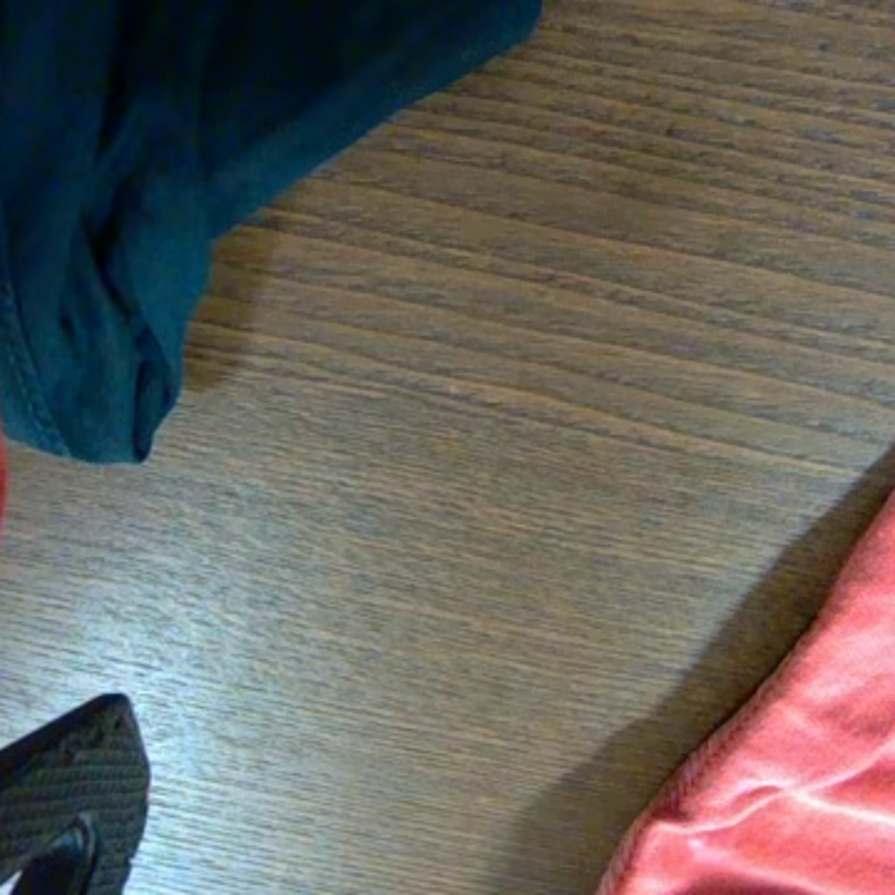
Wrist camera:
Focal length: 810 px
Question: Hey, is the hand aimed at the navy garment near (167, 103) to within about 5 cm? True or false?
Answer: False.

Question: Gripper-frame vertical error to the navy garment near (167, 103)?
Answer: 2.6 in up.

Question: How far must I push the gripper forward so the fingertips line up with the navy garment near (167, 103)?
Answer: 2.3 in.

